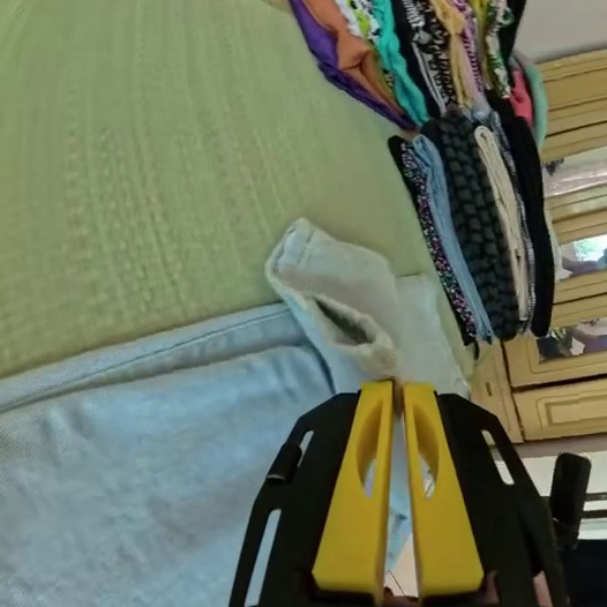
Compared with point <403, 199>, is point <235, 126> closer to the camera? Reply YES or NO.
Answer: YES.
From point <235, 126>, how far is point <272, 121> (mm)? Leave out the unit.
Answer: 80
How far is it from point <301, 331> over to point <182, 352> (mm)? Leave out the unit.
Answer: 132
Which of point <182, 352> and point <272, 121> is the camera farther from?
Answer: point <272, 121>
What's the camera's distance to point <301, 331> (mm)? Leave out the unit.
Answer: 358
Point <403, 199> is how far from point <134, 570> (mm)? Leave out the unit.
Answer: 786
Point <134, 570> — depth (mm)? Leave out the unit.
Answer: 165
